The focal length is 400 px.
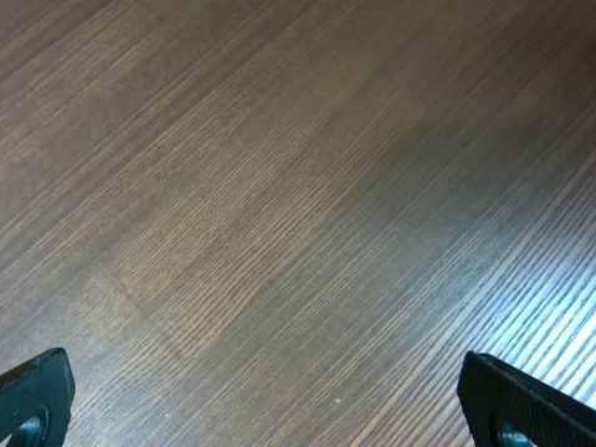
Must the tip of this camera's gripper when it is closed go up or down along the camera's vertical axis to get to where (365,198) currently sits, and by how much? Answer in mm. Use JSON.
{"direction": "up", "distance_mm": 54}

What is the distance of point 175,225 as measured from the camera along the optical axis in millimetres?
300

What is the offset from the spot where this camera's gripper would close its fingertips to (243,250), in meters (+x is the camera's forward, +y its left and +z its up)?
(0.206, 0.035, 0.014)

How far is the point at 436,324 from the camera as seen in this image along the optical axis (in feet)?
0.994

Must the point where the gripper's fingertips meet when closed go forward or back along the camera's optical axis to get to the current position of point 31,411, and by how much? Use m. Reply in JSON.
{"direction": "back", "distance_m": 0.020}

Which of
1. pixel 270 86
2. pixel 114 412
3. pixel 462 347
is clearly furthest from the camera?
pixel 270 86

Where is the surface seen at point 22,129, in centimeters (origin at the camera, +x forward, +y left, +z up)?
(30.4, 21.7, 7.4)

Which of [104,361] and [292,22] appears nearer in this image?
[104,361]

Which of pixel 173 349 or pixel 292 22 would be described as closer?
pixel 173 349

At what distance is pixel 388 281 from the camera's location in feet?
1.003

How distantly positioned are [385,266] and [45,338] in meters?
0.254

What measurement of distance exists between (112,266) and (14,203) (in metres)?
0.092

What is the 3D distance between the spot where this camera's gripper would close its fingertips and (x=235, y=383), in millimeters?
208

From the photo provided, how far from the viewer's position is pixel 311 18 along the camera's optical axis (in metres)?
0.341

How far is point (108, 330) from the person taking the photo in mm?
283

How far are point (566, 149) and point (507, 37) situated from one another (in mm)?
107

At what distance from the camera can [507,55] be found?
34.8 centimetres

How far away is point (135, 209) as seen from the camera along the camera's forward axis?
0.984ft

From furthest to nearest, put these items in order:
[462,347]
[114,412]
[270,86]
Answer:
[270,86]
[462,347]
[114,412]

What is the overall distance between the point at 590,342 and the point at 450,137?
0.608 feet

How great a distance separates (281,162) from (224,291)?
108 mm

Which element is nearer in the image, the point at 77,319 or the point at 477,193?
the point at 77,319

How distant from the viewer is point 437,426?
11.42 inches

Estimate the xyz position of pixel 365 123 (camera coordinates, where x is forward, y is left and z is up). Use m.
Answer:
(0.327, -0.054, 0.080)

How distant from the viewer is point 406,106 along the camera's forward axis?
33.3 cm

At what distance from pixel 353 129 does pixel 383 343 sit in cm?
16.6

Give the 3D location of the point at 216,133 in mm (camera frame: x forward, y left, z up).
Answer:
(316, 65, 71)
